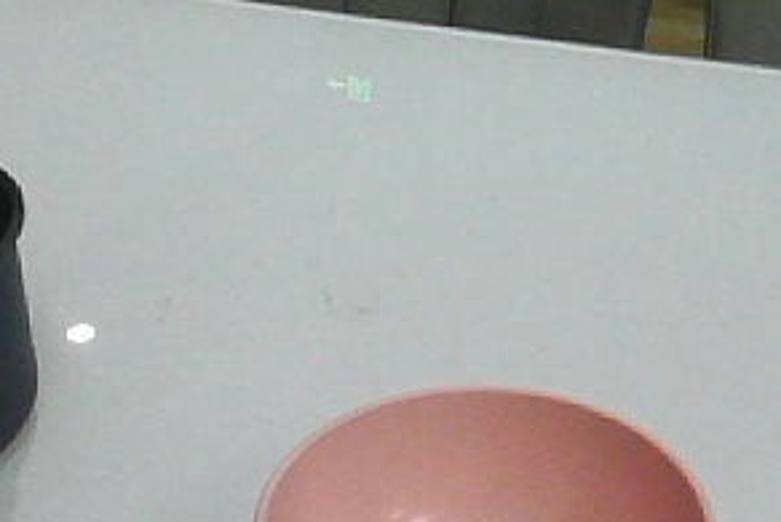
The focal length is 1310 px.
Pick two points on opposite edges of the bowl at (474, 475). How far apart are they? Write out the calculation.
Physical size ≈ 13.3 cm
Edge pixels: (258, 515), (707, 515)
Apparent size = 707 - 258 = 449 px
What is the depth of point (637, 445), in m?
0.425
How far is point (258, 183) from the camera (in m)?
0.719
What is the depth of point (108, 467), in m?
0.495
